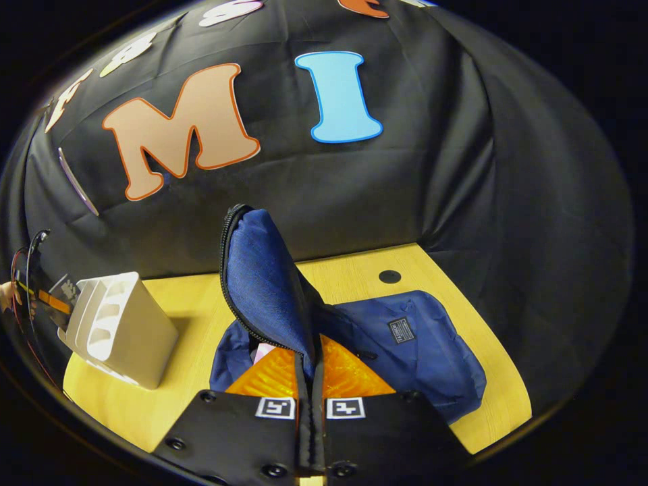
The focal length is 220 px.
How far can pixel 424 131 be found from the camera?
417mm

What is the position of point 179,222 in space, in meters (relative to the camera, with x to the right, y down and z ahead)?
(-0.388, -0.067, 0.485)

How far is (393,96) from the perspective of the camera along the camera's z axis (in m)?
0.361

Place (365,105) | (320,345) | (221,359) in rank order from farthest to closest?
1. (365,105)
2. (221,359)
3. (320,345)

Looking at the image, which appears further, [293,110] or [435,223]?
[435,223]

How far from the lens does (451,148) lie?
439mm

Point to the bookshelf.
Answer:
(119,324)

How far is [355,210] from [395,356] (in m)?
0.392

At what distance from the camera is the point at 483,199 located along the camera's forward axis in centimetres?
48.9

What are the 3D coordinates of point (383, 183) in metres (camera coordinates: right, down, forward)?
(0.148, -0.165, 0.497)

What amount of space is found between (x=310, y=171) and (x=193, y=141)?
285 millimetres

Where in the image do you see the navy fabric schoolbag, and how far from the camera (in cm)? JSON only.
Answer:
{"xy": [409, 343], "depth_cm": 28.1}

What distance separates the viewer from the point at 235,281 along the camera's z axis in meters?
0.108

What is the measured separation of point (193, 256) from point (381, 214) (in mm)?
564

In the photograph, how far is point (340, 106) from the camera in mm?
369

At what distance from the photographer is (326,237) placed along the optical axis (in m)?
0.579

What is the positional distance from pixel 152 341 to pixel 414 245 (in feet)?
2.510

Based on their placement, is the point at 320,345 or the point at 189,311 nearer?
the point at 320,345

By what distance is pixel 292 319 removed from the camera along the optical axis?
10.4cm
